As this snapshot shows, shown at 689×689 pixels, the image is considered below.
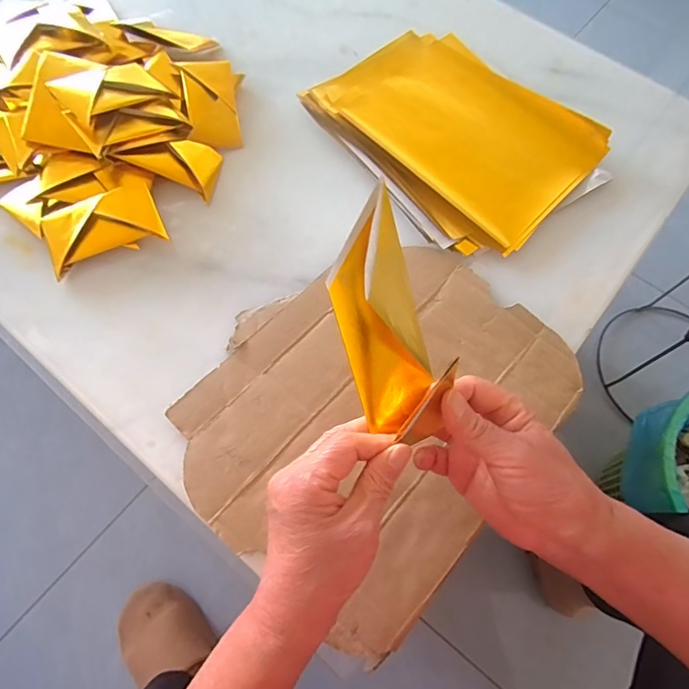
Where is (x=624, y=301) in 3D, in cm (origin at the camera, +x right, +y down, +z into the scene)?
(56.9, -8.8, 94.4)

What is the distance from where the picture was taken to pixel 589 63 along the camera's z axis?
0.553 meters

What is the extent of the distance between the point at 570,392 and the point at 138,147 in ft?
1.536

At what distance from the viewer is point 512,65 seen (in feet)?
1.957

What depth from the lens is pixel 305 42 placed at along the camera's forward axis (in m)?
0.582

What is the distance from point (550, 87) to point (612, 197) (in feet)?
0.635

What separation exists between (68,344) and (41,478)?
19.29 inches

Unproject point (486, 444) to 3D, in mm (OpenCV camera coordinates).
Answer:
(86, 60, 280)

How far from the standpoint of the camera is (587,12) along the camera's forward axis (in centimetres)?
153.0

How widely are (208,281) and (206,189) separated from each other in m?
0.099

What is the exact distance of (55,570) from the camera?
2.369 ft

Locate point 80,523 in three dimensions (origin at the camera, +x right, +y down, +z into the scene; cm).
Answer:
(-42.3, 28.7, 74.5)

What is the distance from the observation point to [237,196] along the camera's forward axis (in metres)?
0.467

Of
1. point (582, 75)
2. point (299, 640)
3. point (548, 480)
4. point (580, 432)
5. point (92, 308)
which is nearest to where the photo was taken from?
point (299, 640)

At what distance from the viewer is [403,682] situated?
2.224 feet

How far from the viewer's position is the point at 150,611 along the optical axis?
2.164ft

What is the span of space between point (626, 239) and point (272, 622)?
470 millimetres

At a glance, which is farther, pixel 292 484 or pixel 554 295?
pixel 554 295

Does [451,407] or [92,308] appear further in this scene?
[92,308]

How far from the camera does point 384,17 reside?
2.047ft

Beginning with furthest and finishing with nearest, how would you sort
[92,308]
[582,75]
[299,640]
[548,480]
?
[582,75]
[92,308]
[548,480]
[299,640]

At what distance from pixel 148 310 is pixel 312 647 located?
0.306m

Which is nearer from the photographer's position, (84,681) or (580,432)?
(84,681)
